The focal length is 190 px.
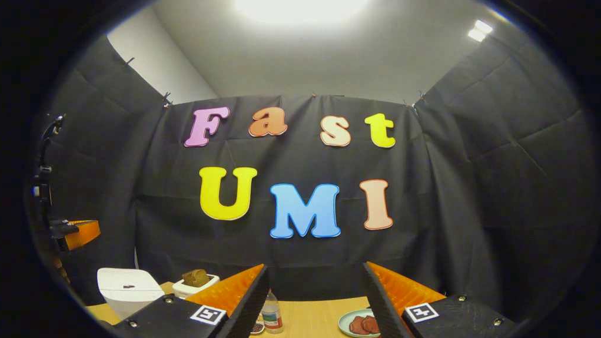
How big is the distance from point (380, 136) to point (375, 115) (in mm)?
220

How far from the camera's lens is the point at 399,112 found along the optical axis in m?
1.269

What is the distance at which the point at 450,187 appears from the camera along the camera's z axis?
2.530 ft

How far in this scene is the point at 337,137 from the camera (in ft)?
3.619

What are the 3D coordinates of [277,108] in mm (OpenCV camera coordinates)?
(-148, -435, 1142)

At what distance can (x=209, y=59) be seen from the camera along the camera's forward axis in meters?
1.938

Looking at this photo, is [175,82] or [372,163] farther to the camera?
[175,82]

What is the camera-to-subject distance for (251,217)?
0.888 m

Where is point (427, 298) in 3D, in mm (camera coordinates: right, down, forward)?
(71, 82, 63)

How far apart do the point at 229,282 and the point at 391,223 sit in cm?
96.1

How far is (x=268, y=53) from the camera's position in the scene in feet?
6.335

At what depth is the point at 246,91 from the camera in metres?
2.634

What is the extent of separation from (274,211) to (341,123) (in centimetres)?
72.2

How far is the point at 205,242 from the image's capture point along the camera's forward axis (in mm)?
822

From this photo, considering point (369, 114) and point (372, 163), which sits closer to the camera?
point (372, 163)

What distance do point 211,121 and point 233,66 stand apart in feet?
5.548

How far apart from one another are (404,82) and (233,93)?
8.275 feet

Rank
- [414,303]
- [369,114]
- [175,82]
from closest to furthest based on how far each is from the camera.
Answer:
[414,303] → [369,114] → [175,82]

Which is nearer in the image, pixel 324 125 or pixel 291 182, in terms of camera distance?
pixel 291 182

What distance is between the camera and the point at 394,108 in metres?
1.290

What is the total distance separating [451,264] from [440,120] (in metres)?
0.985

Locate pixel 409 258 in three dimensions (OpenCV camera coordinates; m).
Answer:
(0.565, 0.516, 0.760)

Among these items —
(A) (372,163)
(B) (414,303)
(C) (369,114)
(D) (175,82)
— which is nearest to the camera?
(B) (414,303)
